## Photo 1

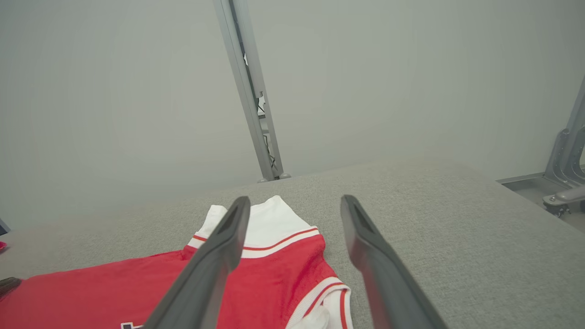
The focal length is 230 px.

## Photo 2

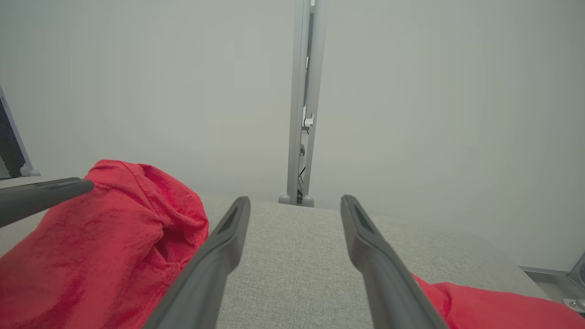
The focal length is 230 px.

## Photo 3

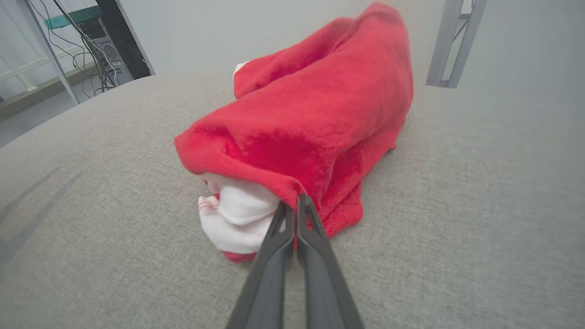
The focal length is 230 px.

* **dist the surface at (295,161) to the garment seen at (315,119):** 2.0 centimetres
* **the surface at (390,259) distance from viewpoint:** 12.1 centimetres
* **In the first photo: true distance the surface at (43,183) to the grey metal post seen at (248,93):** 73.1 centimetres
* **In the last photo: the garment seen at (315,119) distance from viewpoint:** 10.0 centimetres
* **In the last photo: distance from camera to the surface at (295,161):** 10.1 centimetres
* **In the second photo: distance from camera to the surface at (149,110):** 67.8 centimetres
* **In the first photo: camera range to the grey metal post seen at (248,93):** 64.1 centimetres
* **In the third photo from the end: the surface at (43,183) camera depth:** 69.8 centimetres
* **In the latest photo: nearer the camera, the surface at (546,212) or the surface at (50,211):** The surface at (546,212)
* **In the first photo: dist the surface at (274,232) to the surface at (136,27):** 63.1 centimetres
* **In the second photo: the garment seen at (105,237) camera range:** 17.3 centimetres
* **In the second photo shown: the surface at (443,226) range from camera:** 41.7 centimetres
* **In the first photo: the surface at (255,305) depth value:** 19.4 centimetres
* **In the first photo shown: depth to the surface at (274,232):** 26.8 centimetres
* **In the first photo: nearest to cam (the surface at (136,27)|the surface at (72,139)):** The surface at (136,27)
